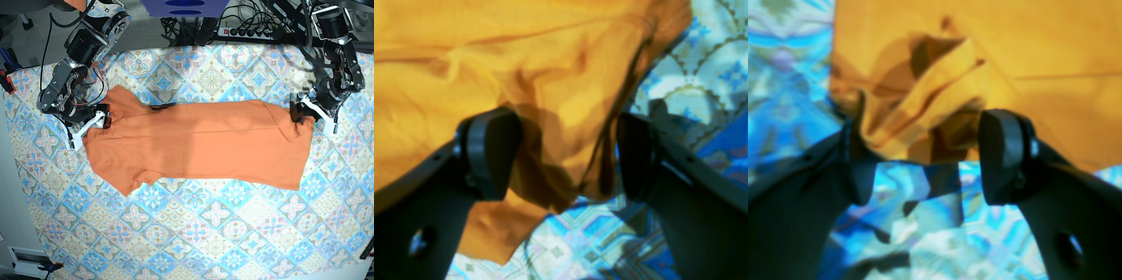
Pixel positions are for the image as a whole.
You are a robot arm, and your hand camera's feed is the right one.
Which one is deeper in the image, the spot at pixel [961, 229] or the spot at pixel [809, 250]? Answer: the spot at pixel [961, 229]
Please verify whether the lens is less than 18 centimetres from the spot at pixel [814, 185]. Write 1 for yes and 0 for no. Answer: 1
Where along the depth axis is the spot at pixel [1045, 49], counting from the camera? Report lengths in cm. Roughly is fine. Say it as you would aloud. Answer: fifteen centimetres
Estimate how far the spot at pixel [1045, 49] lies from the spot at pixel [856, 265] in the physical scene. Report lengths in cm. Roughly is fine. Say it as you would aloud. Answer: eighteen centimetres
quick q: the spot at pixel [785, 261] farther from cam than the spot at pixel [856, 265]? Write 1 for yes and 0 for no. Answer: 0
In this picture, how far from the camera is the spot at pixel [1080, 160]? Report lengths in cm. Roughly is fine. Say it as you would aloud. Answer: sixteen centimetres
